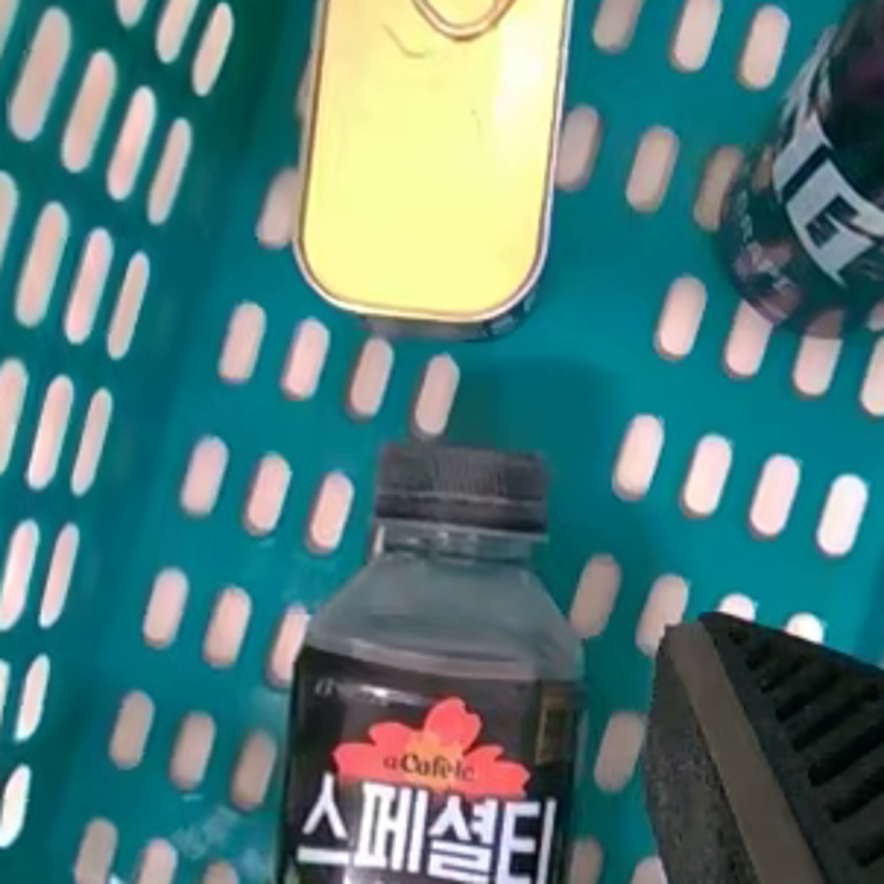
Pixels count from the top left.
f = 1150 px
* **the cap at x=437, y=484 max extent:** 3.8 centimetres
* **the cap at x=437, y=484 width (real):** 1.6 centimetres
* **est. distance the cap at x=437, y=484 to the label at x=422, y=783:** 6.3 centimetres
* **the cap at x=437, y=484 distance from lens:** 24.7 centimetres
